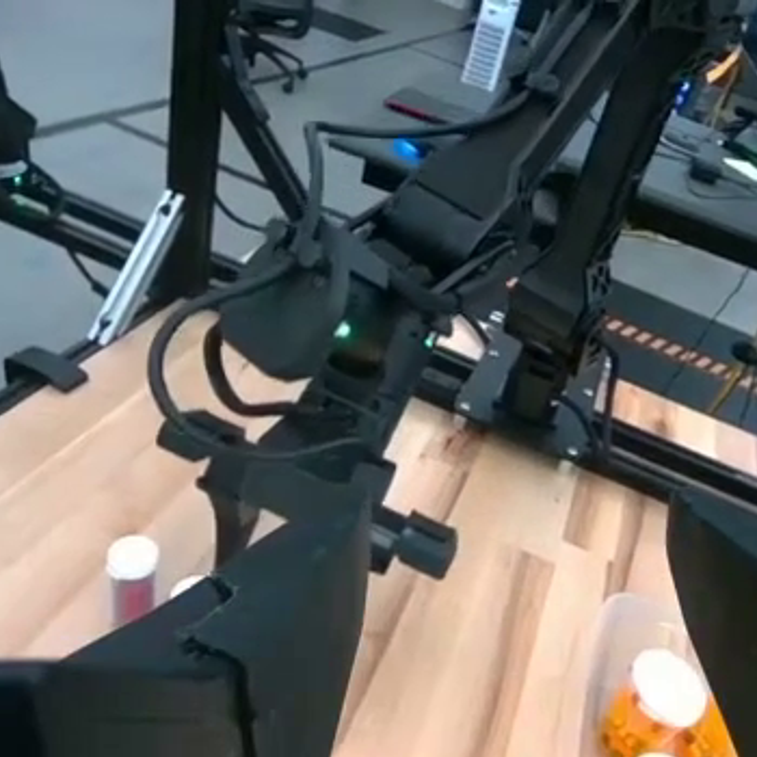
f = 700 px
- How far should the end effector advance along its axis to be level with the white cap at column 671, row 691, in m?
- 0.225 m from the fingertips.
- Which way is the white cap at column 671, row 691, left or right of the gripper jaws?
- I'm going with right.
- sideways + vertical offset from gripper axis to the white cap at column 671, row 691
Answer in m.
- Shift 0.112 m to the right and 0.249 m down.
